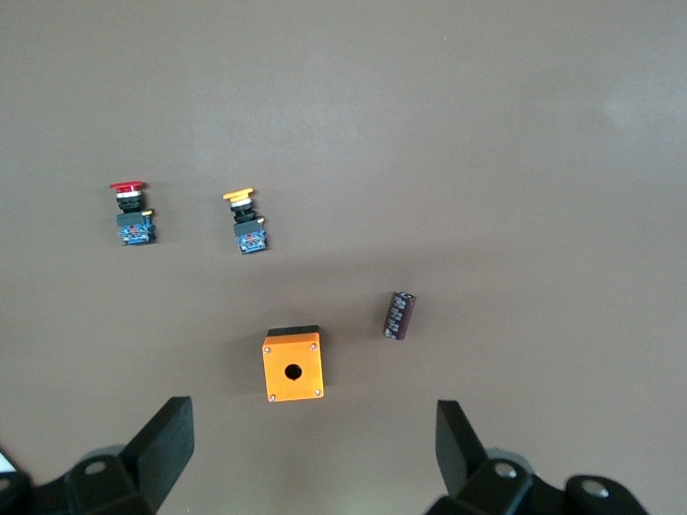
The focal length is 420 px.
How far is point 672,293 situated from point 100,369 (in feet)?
2.73

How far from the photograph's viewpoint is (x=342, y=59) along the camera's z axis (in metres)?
0.52

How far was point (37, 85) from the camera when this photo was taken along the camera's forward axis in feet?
1.66

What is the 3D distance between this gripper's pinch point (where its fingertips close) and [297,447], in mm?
509

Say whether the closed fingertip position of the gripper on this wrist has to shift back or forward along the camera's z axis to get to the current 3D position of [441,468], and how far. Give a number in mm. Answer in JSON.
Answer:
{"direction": "back", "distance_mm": 25}

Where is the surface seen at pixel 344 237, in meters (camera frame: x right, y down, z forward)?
(-0.003, -0.029, 0.564)

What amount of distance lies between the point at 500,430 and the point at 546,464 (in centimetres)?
10.0

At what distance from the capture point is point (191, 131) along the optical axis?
1.730 ft

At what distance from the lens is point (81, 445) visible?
0.60m

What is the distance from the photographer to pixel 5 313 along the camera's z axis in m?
0.56

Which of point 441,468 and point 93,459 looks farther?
point 441,468

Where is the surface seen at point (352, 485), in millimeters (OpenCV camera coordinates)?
(10, 348, 635)

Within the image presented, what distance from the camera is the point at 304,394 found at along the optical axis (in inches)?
20.97

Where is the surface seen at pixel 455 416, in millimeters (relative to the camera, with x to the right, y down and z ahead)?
(35, 50, 131)

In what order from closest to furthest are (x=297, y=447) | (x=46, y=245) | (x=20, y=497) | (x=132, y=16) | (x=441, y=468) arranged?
(x=20, y=497) < (x=441, y=468) < (x=132, y=16) < (x=46, y=245) < (x=297, y=447)

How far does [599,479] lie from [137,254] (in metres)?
0.57

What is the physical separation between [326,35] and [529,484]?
0.54 m

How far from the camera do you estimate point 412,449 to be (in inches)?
24.77

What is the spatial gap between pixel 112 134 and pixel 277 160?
0.690 ft

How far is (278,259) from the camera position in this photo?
56.4 centimetres

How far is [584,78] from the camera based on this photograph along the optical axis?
0.54 m

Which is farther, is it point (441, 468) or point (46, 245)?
point (46, 245)

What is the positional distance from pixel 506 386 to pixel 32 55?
0.77 metres

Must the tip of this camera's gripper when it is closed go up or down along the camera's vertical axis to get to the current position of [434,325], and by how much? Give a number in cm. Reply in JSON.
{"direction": "down", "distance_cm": 3.5}

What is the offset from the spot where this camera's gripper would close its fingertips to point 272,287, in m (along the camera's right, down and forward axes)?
(-0.091, -0.022, 0.407)

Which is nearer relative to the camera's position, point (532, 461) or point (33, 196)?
point (33, 196)

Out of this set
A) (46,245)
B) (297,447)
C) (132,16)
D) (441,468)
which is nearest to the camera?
(441,468)
